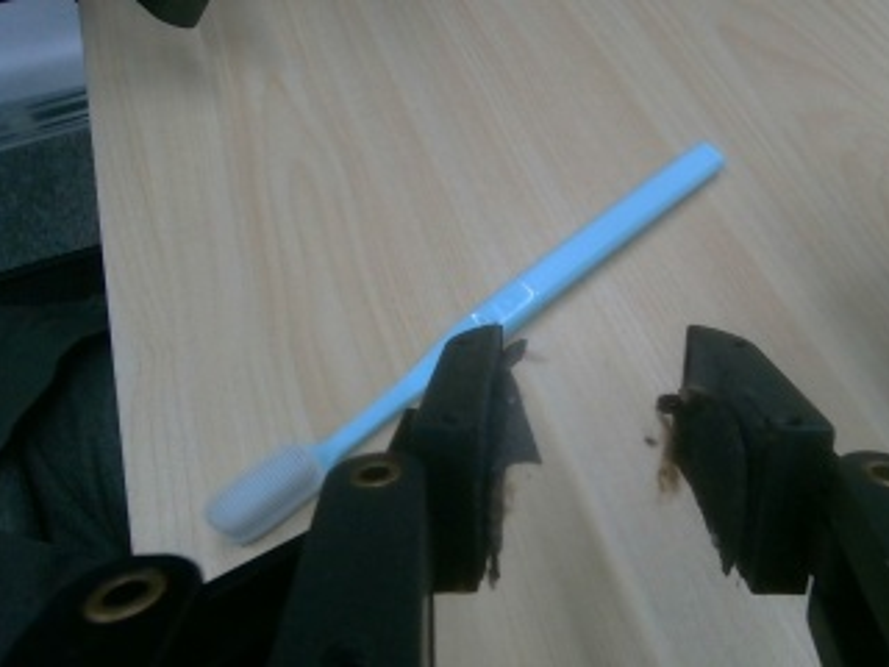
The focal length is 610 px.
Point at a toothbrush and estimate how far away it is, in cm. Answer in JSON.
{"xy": [268, 493], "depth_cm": 14.7}
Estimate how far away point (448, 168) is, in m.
0.20
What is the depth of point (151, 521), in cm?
15.1
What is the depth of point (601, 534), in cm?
15.1
